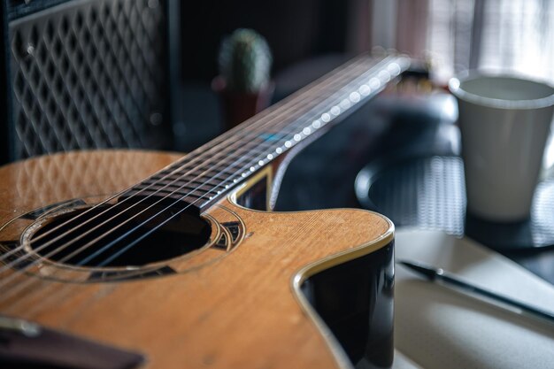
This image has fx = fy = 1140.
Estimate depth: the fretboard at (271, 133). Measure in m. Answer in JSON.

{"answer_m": 0.932}

